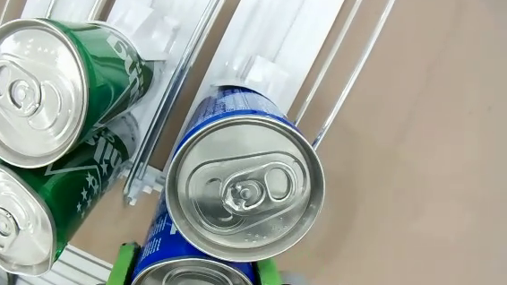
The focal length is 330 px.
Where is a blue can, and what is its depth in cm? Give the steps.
Pixel: (244, 188)
Edge pixels: (207, 253), (283, 113)
Span in pixels = √((283 - 207)² + (253 - 113)²) = 159 px
True span ≈ 5.2 cm
Depth = focal length · true span / span in pixels = 330 · 5.2 / 159 = 10.8 cm
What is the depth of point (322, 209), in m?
0.260
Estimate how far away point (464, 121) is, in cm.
23.2
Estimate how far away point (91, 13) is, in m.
0.201
